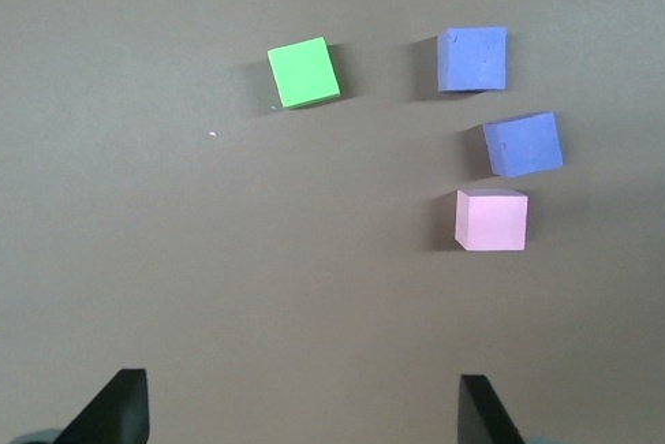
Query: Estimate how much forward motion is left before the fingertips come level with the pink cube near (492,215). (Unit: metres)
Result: 0.400
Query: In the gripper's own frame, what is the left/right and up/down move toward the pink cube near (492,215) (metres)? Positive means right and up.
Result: (+0.174, +0.013)
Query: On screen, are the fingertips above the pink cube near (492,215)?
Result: no
